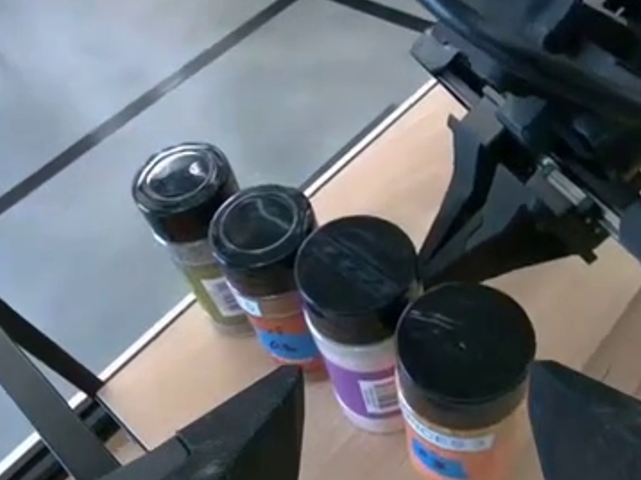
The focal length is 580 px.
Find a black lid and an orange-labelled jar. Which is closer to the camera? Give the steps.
Black lid: at (357, 265), depth ≈ 20.3 cm
Orange-labelled jar: at (468, 341), depth ≈ 18.2 cm
Compare the depths: 18.2 < 20.3
Answer: orange-labelled jar
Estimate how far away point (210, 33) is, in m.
2.11
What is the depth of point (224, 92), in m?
1.89
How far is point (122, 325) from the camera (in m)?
1.39
